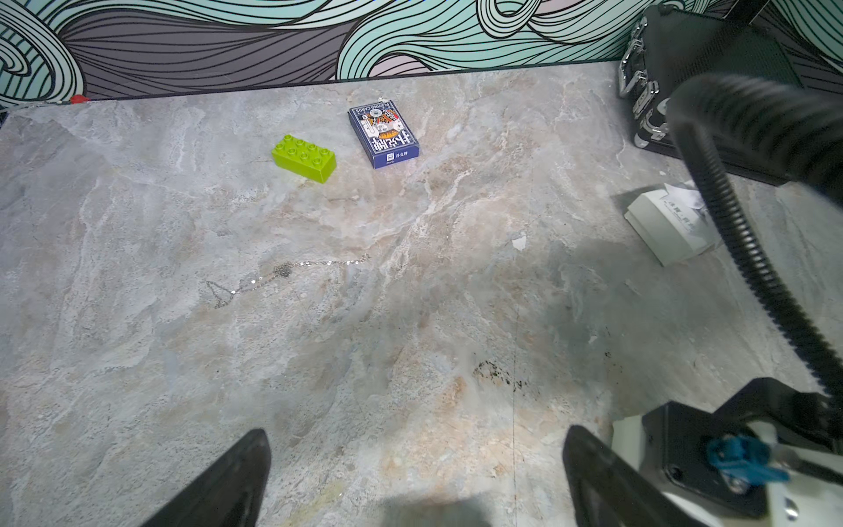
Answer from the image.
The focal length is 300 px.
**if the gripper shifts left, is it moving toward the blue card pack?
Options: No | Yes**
Yes

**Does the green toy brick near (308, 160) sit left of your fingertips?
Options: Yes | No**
Yes

